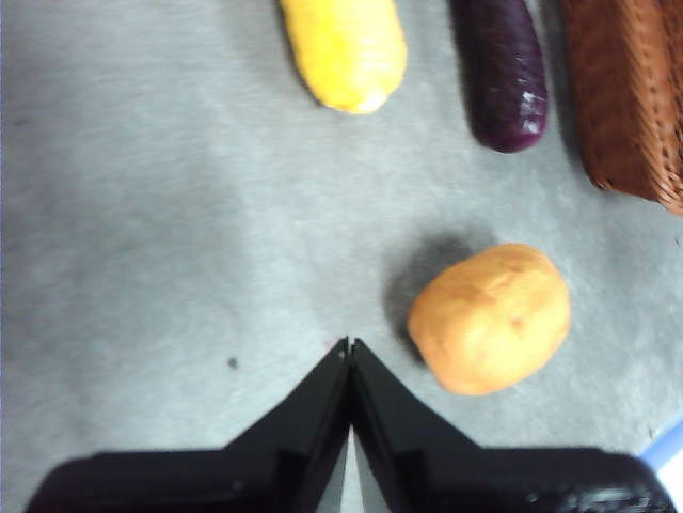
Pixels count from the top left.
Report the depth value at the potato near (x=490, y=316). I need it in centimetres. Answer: It's roughly 20.2 centimetres from the lens.
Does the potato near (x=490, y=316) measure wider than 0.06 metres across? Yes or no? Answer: yes
